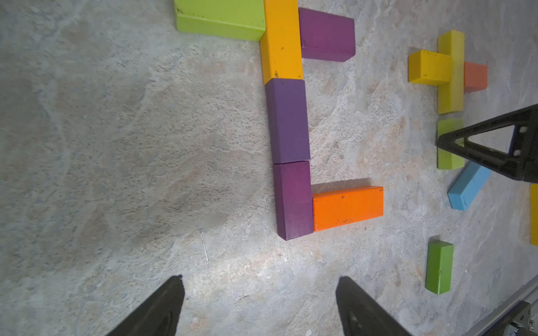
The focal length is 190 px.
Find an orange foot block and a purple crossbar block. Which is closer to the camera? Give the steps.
Orange foot block: pixel (350, 205), depth: about 17.3 cm
Purple crossbar block: pixel (284, 91), depth: about 14.1 cm
Depths: 14.1 < 17.3
Closer to the camera: purple crossbar block
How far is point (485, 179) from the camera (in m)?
0.267
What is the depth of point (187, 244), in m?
0.134
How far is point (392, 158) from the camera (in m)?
0.212
